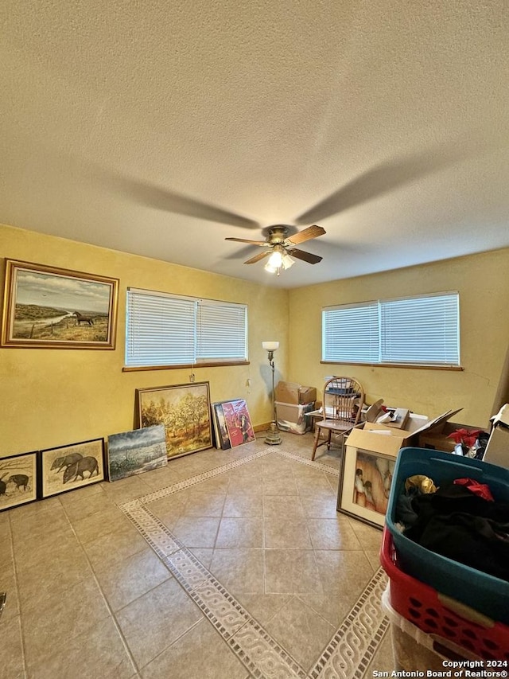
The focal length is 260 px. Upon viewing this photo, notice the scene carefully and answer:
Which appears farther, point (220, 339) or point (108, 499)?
point (220, 339)

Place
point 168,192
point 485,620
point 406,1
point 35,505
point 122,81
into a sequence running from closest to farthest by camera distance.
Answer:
point 485,620
point 406,1
point 122,81
point 168,192
point 35,505

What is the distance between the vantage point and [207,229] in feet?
7.74

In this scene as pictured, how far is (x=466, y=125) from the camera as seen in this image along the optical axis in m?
1.23

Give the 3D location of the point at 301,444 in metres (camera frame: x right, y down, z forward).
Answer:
(0.65, 1.47, 3.70)

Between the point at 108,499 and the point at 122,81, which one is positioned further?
the point at 108,499

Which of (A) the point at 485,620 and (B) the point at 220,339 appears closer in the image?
(A) the point at 485,620

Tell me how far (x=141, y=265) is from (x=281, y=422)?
311 centimetres

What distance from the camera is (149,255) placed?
3.08 metres

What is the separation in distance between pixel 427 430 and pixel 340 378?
1674 millimetres

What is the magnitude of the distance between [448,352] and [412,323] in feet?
1.75

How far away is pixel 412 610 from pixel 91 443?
2942 millimetres

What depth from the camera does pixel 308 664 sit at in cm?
114

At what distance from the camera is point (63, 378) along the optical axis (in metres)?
2.60

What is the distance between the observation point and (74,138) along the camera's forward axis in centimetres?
132

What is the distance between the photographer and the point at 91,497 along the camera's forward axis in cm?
242

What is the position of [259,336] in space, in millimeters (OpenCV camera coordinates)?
(86, -53, 4395)

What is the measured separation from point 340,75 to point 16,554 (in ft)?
10.4

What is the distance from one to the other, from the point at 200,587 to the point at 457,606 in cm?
143

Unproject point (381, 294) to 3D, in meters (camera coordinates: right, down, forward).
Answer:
(1.79, -0.63, 3.71)

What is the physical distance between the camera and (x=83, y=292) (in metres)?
2.71

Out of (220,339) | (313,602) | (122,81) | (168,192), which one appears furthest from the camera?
(220,339)

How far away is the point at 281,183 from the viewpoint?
1.68 meters
